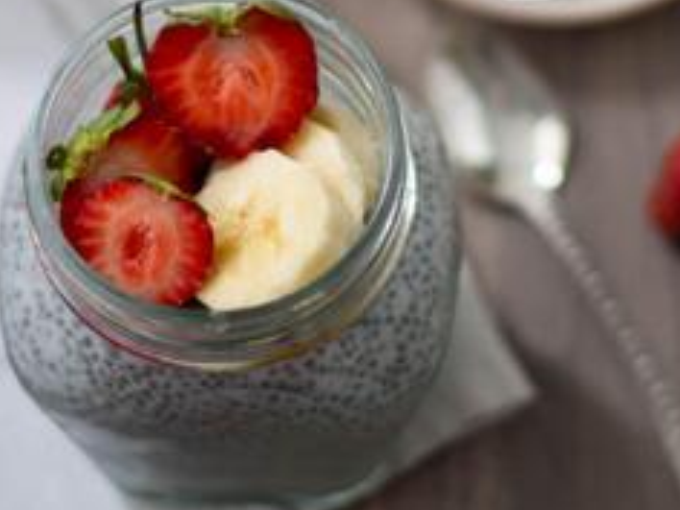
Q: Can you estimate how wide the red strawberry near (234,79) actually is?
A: 0.03 metres
